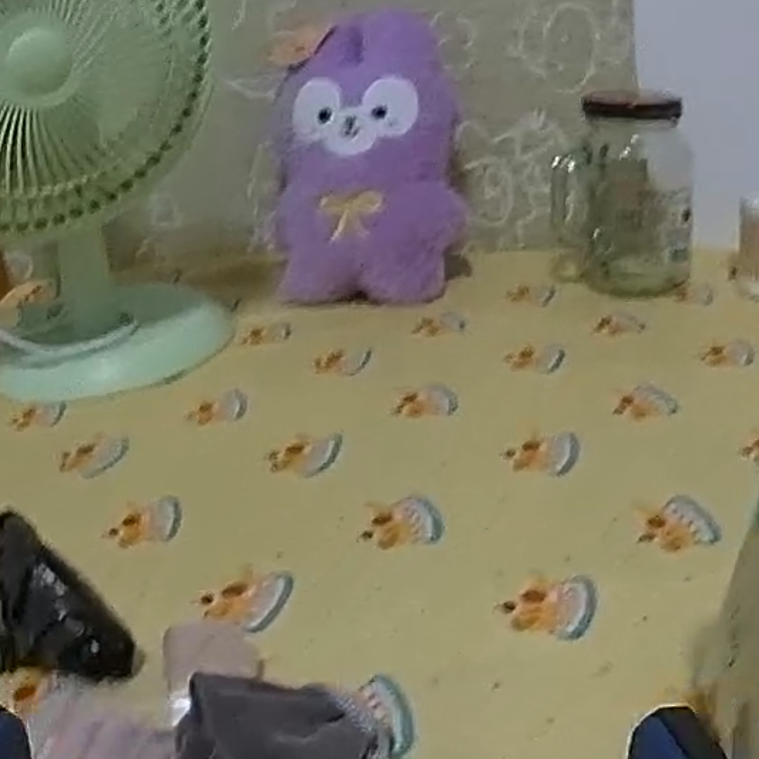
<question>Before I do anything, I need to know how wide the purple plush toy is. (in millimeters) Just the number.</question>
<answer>123</answer>
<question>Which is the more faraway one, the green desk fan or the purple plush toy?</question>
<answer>purple plush toy</answer>
